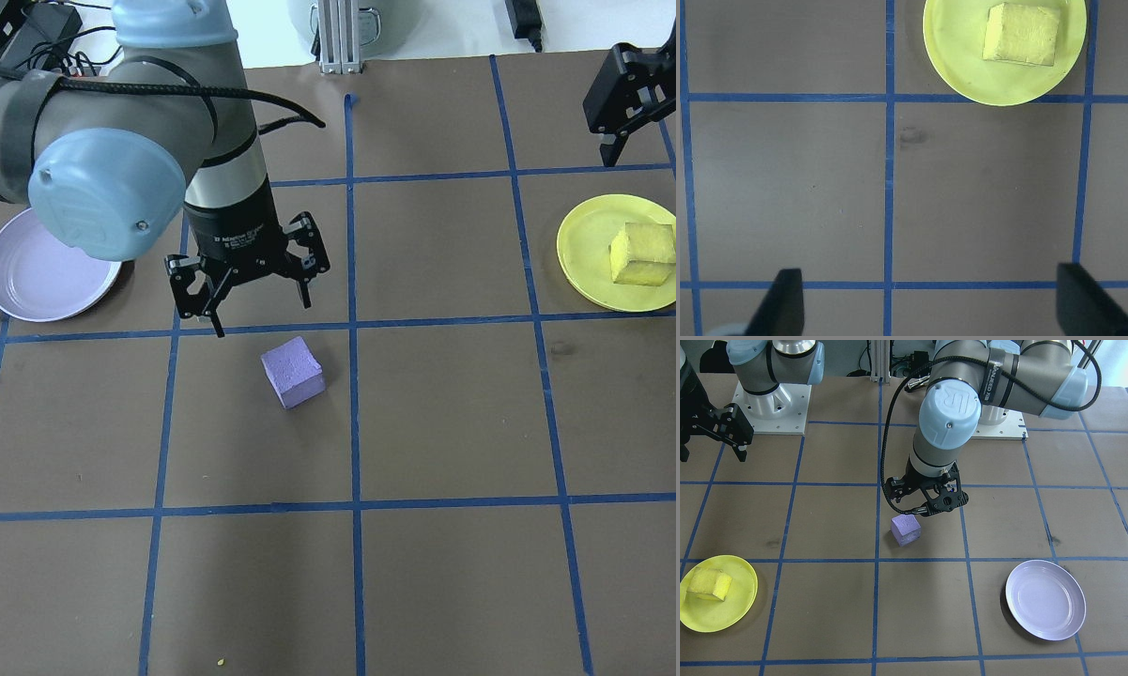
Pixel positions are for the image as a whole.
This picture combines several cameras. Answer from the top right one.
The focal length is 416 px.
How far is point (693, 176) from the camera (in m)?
0.51
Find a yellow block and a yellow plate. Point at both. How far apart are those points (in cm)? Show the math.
Yellow block: pixel (1021, 34), depth ≈ 42.8 cm
Yellow plate: pixel (956, 25), depth ≈ 48.3 cm
Offset in the image plane ≈ 6.2 cm
Depth offset = 48.3 - 42.8 = 5.5 cm
Distance = √(offset in the image plane² + depth offset²) = √(6.2² + 5.5²) = 8.3 cm
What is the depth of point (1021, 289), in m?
0.53
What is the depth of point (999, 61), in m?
0.47
